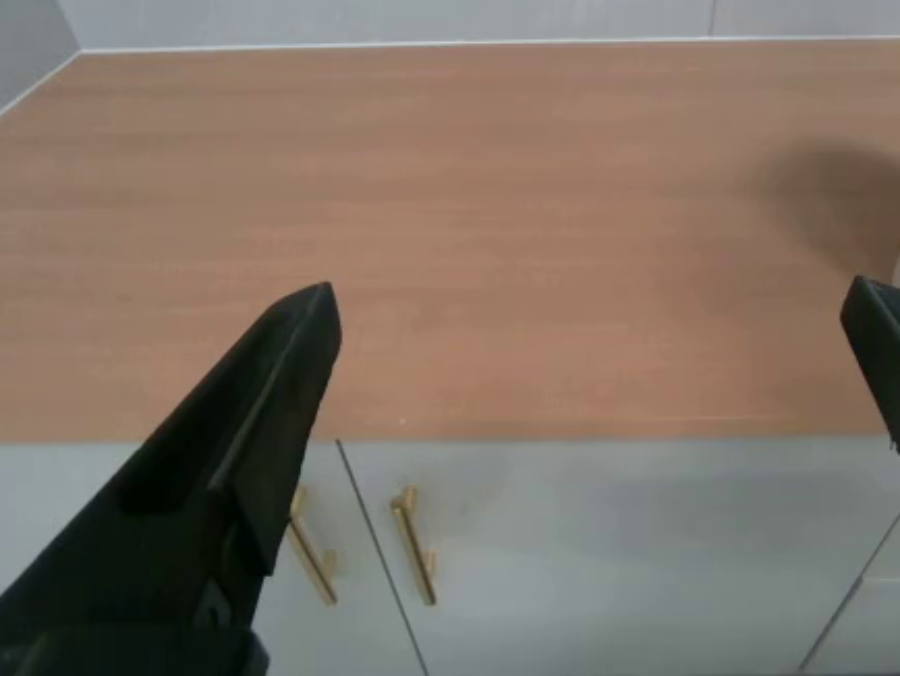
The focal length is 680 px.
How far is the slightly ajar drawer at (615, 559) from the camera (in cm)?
57.4
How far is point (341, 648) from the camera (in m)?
0.704
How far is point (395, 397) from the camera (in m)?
0.423
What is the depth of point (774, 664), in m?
0.765
